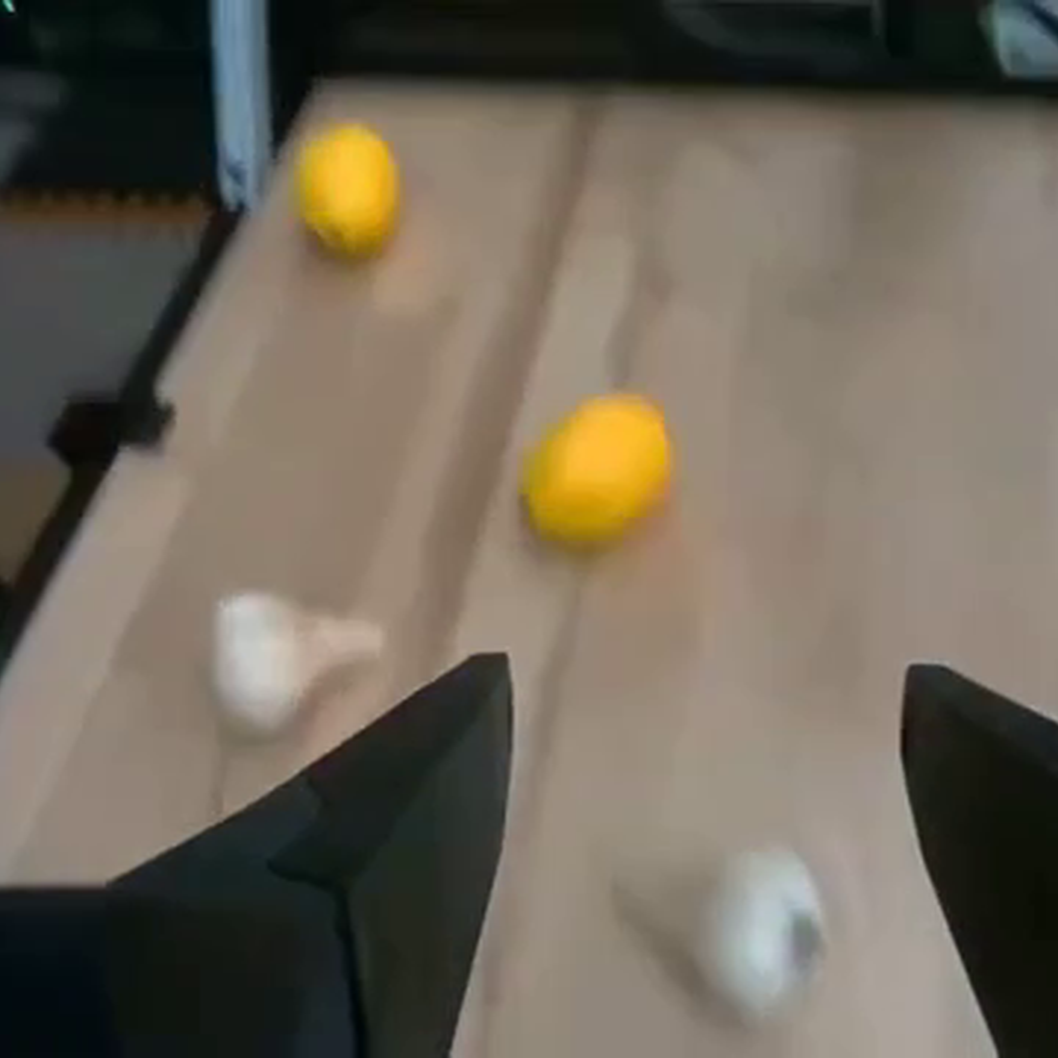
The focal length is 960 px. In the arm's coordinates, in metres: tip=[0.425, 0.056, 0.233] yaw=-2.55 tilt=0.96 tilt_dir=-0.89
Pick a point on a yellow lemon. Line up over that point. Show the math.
Yellow lemon: pixel (601, 459)
Where the gripper would land: (758, 993)
Error right in the picture ~ -0.047 m
Error up in the picture ~ 0.180 m
Picture right, in the arm's axes = (cos(yaw), sin(yaw)) = (cos(-2.55), sin(-2.55)) = (-0.830, -0.558)
Picture up, in the arm's axes = (-sin(yaw), cos(yaw)) = (0.558, -0.830)
Move = error right * picture right + error up * picture up = -0.047 * (-0.830, -0.558) + 0.180 * (0.558, -0.830) = (0.139, -0.123) m
Target = tip + move = (0.425, 0.056) + (0.139, -0.123) = (0.564, -0.067) m
Length of the move = sqrt(0.139**2 + (-0.123)**2) = 0.186 m
Already lined up (within 0.02 m)? 0.186 >= 0.02, so no
